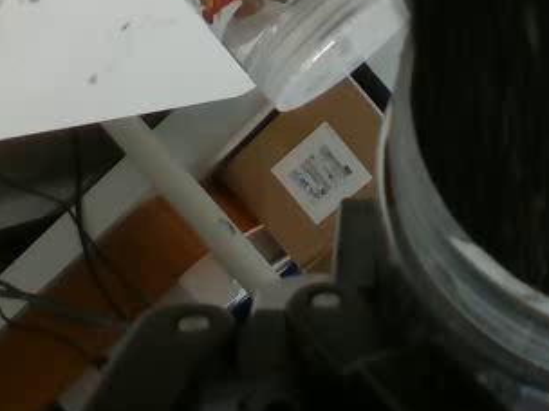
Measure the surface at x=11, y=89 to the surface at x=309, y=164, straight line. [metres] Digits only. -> 0.88
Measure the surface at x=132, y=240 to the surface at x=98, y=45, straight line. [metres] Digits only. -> 0.79
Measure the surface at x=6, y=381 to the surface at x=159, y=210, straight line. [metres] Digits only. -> 0.34
